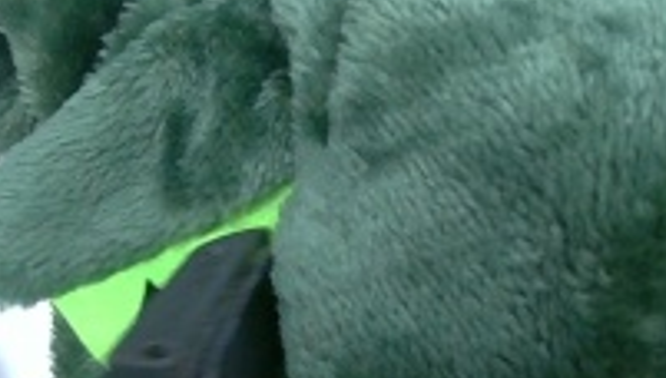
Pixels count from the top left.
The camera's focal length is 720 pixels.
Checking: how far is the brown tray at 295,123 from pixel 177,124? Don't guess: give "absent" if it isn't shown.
absent

At which pixel can you see a dark green fleece cloth, and how far away, in centimetres? Don't guess: give "absent" if it isn't shown.
495,223, 5.9 cm

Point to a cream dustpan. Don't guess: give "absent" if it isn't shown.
absent

